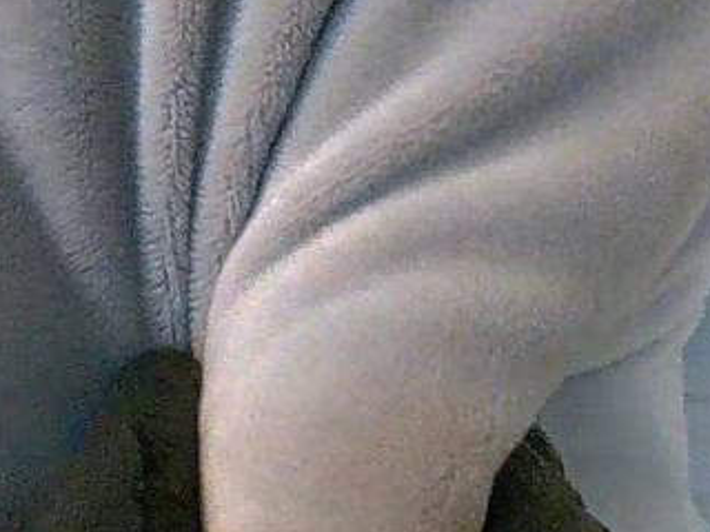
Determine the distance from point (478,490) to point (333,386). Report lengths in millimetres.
13 millimeters
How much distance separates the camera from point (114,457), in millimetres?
71 millimeters
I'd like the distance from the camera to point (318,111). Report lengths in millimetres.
80 millimeters
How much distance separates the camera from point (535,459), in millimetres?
72 millimeters
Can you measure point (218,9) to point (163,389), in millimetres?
35 millimeters
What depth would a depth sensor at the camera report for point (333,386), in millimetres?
68 millimeters
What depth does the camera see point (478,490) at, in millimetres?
67 millimeters
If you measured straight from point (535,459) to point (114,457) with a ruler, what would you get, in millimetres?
33 millimeters
